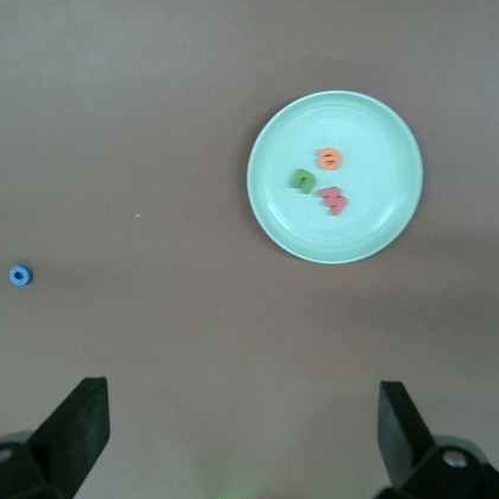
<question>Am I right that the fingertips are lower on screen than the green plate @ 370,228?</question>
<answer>Yes.</answer>
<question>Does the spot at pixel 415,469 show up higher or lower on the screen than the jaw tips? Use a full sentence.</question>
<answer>The spot at pixel 415,469 is lower in the picture.</answer>
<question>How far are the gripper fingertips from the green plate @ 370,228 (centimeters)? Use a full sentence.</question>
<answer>The green plate @ 370,228 sits 41.3 cm from the gripper's fingertips.</answer>
